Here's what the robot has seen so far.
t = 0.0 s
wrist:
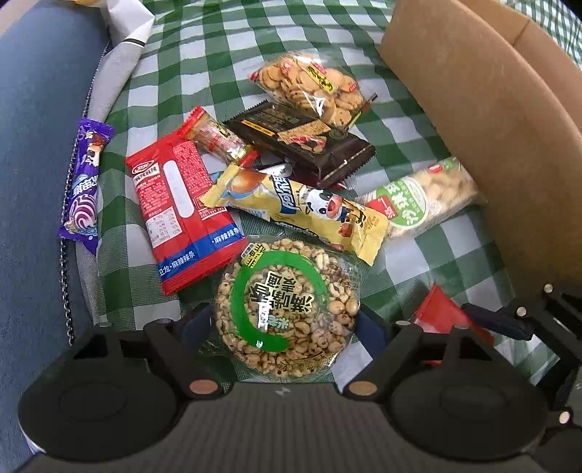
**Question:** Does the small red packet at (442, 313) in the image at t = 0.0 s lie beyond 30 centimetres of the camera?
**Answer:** No

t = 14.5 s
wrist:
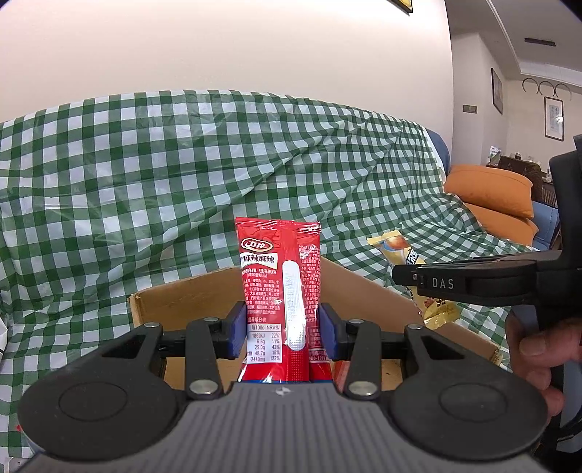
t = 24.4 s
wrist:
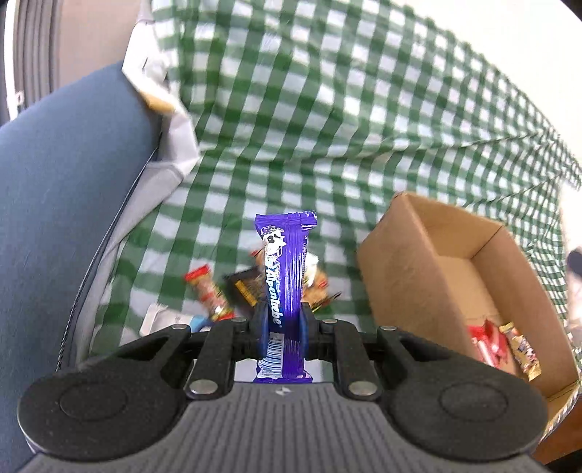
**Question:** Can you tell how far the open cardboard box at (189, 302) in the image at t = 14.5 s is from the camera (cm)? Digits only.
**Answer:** 34.5

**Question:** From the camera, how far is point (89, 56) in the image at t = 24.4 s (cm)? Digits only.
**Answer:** 47.1

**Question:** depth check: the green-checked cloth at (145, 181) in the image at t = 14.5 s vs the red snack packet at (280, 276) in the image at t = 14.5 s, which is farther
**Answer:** green-checked cloth

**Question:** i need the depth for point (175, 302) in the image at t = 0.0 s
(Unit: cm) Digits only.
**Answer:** 15.8

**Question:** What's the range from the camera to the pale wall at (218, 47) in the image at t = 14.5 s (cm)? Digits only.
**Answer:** 63.5

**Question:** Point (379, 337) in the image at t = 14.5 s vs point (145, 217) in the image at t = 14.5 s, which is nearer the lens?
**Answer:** point (379, 337) in the image at t = 14.5 s

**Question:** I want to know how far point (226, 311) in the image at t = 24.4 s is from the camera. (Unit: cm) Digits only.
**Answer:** 27.7

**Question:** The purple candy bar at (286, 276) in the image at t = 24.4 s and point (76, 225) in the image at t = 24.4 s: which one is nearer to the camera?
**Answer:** purple candy bar at (286, 276) in the image at t = 24.4 s

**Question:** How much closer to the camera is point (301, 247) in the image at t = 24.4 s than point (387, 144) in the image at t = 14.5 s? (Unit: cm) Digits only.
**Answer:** 79.7

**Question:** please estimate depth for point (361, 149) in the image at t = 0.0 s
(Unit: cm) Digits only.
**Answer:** 17.7

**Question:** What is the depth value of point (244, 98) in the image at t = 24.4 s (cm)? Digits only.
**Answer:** 43.2

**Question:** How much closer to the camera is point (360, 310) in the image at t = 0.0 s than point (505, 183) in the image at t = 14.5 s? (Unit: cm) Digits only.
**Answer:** 79.8

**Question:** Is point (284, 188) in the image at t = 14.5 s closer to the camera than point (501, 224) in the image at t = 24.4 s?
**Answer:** No

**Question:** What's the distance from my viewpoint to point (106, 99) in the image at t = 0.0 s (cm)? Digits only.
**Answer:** 20.3

